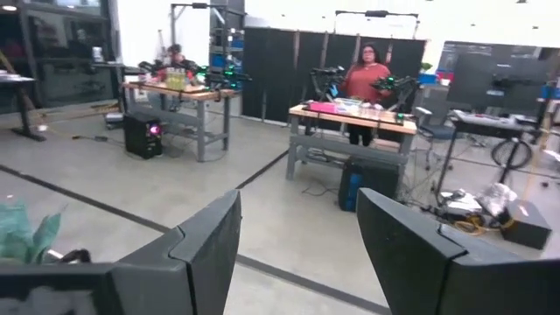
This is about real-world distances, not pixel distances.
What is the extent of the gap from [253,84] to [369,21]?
7.408ft

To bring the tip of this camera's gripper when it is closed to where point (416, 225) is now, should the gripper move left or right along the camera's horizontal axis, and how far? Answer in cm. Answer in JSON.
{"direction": "right", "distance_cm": 2.5}

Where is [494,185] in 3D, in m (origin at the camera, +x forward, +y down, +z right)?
(2.613, 0.282, 2.010)

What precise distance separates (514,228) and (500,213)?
0.628 ft

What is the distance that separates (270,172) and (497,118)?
91.90 inches

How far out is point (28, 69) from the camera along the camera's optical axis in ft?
13.63

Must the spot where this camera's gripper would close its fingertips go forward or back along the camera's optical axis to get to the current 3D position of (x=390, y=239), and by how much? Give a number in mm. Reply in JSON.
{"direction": "back", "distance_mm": 28}

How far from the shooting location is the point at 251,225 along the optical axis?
242.2cm

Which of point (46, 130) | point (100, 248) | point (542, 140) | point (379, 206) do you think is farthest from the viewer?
point (46, 130)

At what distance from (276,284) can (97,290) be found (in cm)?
197.9

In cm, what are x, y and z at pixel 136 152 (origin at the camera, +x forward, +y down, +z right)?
(356.3, -2.6, -178.2)

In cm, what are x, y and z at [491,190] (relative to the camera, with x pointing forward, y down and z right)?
(264.3, 33.4, 199.9)

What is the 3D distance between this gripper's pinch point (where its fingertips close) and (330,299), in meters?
1.89

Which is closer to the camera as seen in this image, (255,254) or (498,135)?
(255,254)

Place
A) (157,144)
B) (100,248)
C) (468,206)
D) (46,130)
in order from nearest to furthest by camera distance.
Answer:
(100,248) → (468,206) → (157,144) → (46,130)

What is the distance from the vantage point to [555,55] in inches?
92.03

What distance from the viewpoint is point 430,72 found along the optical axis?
431.2 cm

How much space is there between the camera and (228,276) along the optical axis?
8.8cm

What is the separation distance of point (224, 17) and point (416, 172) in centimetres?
387.9

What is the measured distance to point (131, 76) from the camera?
4144 mm

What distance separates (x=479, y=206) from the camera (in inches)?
105.15

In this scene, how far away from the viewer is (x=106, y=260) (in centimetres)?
189.4

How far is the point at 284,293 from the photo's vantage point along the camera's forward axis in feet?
5.81

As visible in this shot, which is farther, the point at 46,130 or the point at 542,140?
the point at 46,130

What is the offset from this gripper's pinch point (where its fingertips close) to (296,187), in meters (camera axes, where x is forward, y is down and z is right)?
(3.019, 0.342, 0.182)

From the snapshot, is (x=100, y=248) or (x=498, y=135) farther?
(x=498, y=135)

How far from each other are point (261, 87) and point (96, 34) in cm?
286.8
